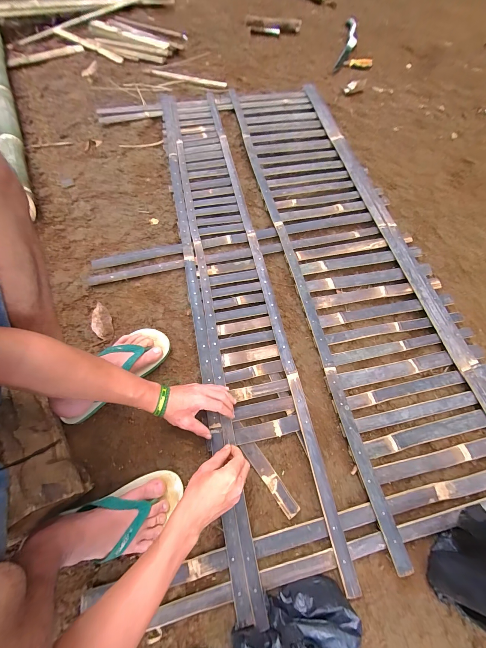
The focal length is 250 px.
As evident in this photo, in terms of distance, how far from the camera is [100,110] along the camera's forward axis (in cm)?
99.5

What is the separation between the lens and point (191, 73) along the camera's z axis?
1099mm

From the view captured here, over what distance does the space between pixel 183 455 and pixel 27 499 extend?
0.249m

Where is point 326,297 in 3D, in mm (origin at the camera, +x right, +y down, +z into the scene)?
(219, -70, 659)

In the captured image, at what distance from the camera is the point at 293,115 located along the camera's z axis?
0.978 metres

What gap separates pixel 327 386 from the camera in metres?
0.580

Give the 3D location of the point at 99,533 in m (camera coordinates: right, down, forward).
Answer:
(-0.236, 0.344, 0.412)

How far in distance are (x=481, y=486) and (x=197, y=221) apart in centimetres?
91.1

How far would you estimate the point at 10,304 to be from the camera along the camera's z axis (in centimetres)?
34.4

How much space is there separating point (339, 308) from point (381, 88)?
45.98 inches

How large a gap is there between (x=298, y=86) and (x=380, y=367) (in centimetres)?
122.6

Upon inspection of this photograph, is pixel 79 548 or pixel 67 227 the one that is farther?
pixel 67 227

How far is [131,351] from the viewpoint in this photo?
55.7cm

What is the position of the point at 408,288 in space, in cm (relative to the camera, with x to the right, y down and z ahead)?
(44.8, -9.5, 68.1)

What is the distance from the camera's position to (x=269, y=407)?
54.6cm

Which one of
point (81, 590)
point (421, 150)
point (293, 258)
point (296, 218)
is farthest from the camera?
point (421, 150)

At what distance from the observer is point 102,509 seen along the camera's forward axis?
0.436m

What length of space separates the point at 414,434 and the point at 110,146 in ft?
4.223

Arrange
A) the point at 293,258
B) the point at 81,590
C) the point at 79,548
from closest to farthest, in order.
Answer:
the point at 79,548
the point at 81,590
the point at 293,258

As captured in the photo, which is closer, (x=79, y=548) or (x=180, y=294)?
(x=79, y=548)

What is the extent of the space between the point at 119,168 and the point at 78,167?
155mm

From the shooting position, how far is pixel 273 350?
1.968 ft

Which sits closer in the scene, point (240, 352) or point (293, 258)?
point (240, 352)
